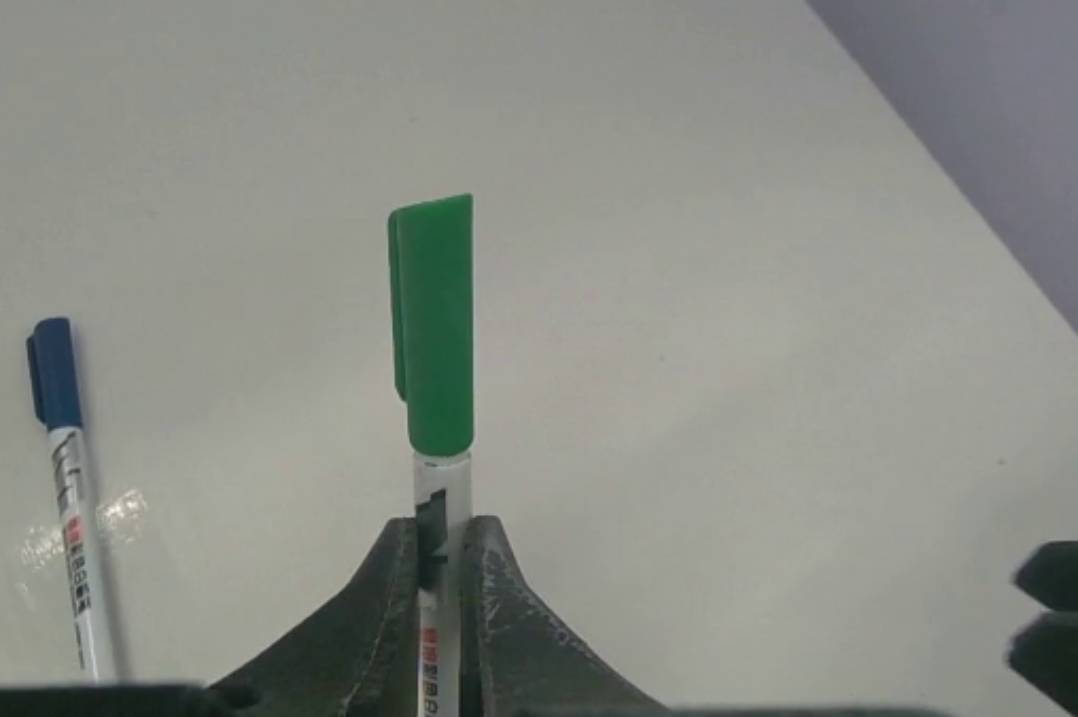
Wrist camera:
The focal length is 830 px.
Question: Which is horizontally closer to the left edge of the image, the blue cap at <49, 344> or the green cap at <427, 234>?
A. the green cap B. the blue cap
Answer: B. the blue cap

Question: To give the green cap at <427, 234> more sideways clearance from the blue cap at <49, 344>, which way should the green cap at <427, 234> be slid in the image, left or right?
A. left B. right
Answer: B. right

